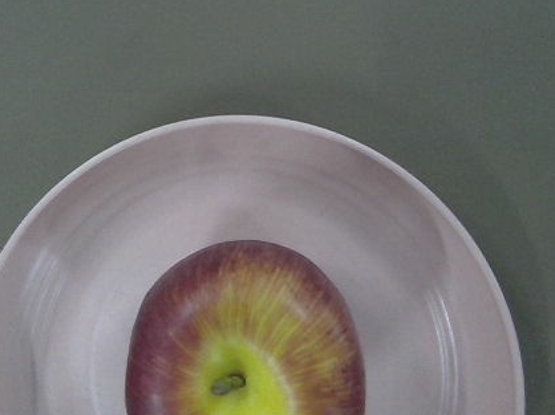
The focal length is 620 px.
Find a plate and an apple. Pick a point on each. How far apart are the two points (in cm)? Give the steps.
Plate: pixel (186, 186), depth ≈ 24.4 cm
Apple: pixel (246, 345), depth ≈ 17.6 cm
Difference across the image ≈ 4.4 cm
Depth difference = 24.4 - 17.6 = 6.8 cm
Total distance = √(difference across the image² + depth difference²) = √(4.4² + 6.8²) = 8.1 cm
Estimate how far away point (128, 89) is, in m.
0.26
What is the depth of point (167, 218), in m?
0.25
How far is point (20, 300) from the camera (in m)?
0.24
